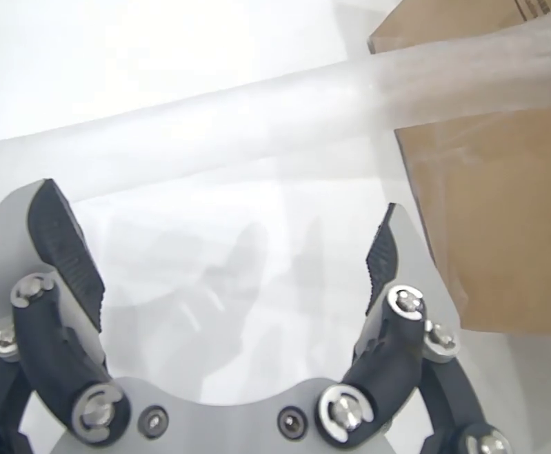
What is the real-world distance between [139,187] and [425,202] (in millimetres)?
197

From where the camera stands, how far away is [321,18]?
0.869 feet

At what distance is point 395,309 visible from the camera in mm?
87

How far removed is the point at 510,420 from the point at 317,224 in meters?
0.190

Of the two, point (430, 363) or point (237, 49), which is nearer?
point (430, 363)

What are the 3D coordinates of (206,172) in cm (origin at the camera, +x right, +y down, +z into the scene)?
(-4.2, -3.3, 19.8)

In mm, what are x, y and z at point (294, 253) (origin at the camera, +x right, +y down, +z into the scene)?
(11, 16, 210)

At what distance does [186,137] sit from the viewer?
19.1 cm

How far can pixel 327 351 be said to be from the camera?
0.205 metres

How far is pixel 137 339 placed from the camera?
164mm

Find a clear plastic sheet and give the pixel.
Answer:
(189, 137)

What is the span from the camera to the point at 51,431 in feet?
0.466

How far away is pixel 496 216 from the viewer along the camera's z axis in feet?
0.678

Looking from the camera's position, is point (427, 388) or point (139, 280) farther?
point (139, 280)

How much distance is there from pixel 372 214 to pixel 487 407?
0.148 m

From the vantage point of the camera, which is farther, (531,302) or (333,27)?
(333,27)

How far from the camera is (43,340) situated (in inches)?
2.45

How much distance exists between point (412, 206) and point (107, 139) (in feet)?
0.701
